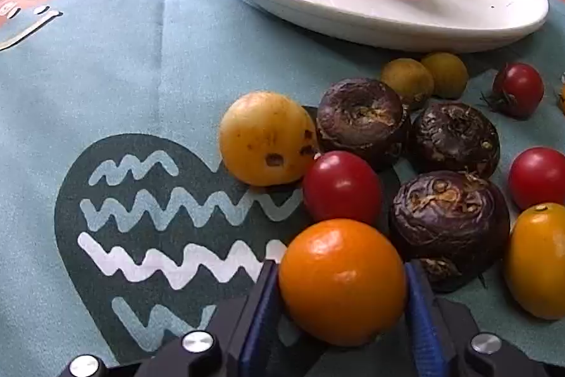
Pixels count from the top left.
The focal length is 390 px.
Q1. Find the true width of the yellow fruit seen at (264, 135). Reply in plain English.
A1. Just about 4 cm.

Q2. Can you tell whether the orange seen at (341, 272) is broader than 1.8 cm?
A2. yes

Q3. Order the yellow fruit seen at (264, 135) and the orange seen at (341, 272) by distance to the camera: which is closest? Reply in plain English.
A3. It's the orange.

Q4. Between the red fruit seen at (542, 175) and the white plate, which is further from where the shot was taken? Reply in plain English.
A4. The white plate lies farther out.

